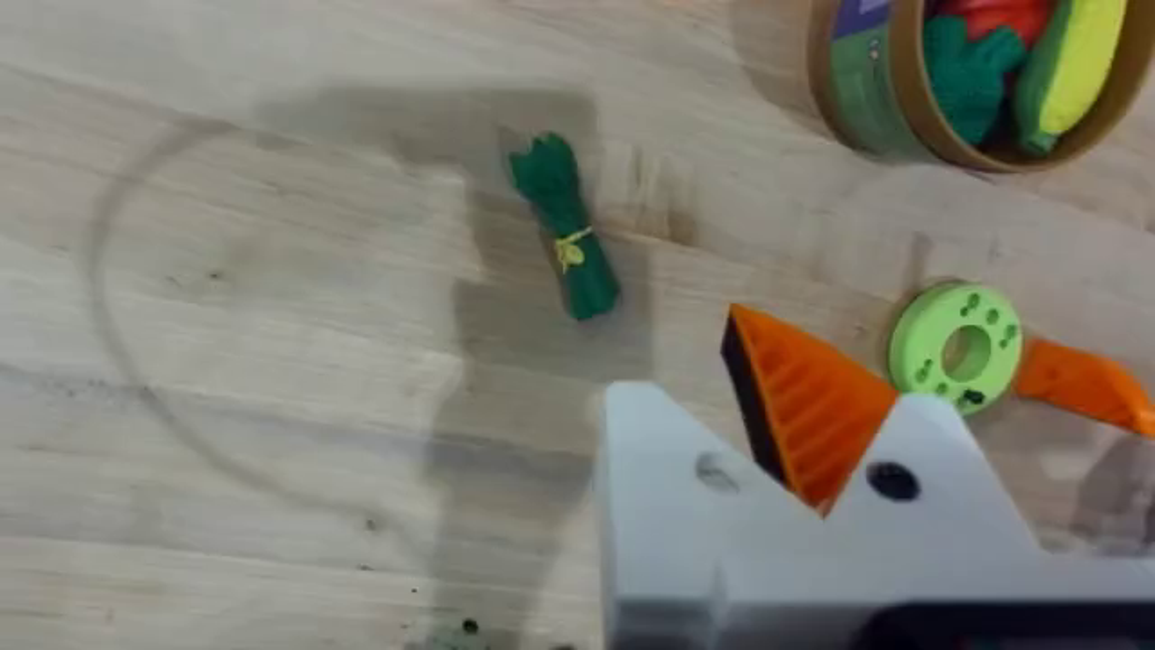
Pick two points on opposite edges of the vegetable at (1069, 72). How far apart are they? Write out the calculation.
Physical span ≈ 4.1 cm
Edges: (1031, 53), (1102, 89)
Span in pixels = sqrt((1102 - 1031)^2 + (89 - 53)^2) = 80 px
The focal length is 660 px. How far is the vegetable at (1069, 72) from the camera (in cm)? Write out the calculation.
Depth = focal length * physical span / span in pixels = 660 * 4.1 / 80 = 33.8 cm
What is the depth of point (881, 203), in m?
0.428
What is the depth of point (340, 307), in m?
0.359
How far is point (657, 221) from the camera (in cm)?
39.5
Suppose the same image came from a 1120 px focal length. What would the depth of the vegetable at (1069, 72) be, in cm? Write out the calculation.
Depth = focal length * physical span / span in pixels = 1120 * 4.1 / 80 = 57.4 cm
